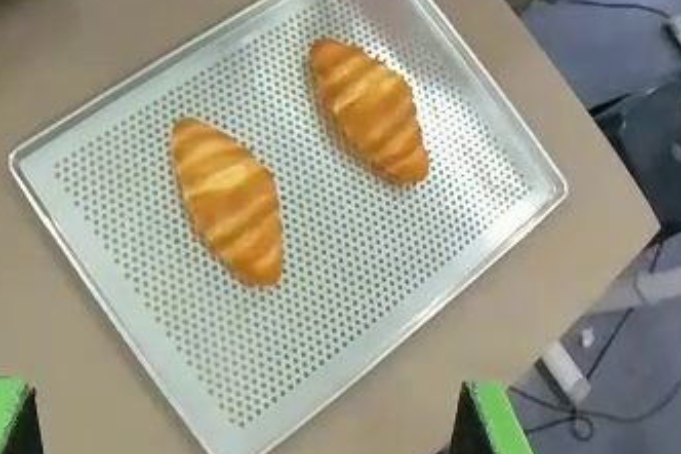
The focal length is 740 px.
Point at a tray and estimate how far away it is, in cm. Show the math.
Position in the image: (413, 259)
Edge pixels: (184, 44), (403, 339)
Size in pixels = √((403 − 184)² + (339 − 44)²) = 367 px
Physical size ≈ 31.0 cm
Distance = focal length × physical size / size in pixels = 740 × 31.0 / 367 = 62.5 cm
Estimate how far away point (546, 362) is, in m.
1.531
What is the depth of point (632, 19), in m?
1.876
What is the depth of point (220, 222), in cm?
55.7
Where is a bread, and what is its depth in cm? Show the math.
Position in the image: (226, 200)
Edge pixels: (208, 123), (256, 284)
Size in pixels = √((256 − 208)² + (284 − 123)²) = 168 px
Physical size ≈ 13.1 cm
Distance = focal length × physical size / size in pixels = 740 × 13.1 / 168 = 57.7 cm
